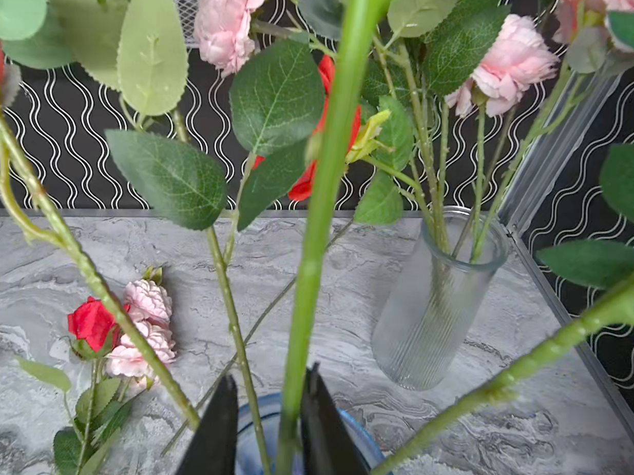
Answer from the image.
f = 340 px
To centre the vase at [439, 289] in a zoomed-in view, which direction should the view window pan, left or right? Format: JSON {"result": "right"}
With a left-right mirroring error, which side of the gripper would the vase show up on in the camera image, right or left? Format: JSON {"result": "left"}
